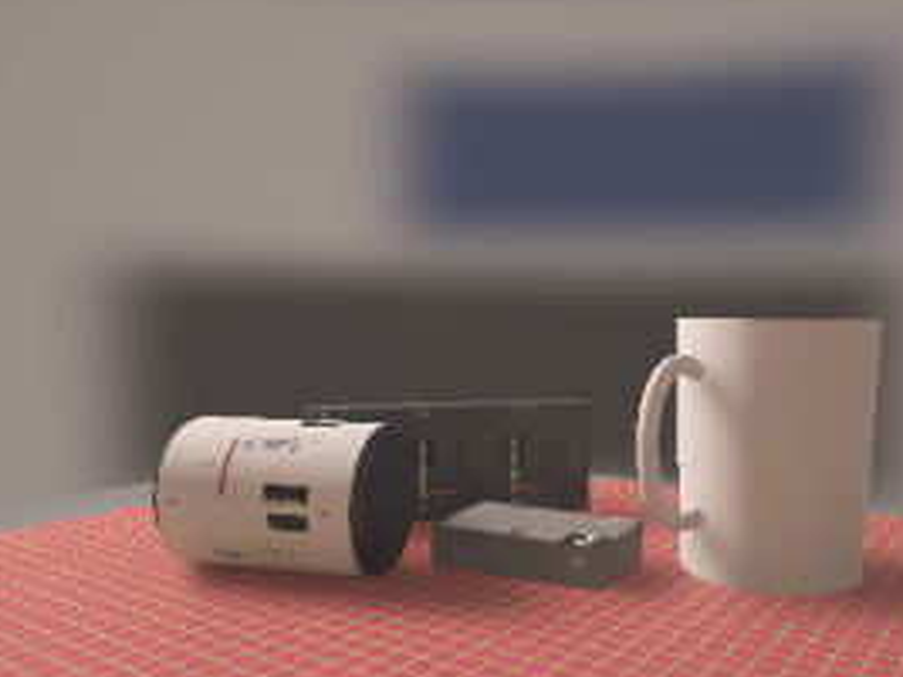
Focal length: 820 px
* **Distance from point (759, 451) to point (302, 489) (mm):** 208 mm
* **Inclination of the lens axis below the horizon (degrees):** 1°
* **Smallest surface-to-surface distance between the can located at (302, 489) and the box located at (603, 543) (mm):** 12 mm
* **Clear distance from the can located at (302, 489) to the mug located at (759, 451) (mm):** 116 mm
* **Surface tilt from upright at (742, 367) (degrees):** 1°
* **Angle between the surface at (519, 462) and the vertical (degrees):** 0°
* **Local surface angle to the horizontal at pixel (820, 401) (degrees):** 88°
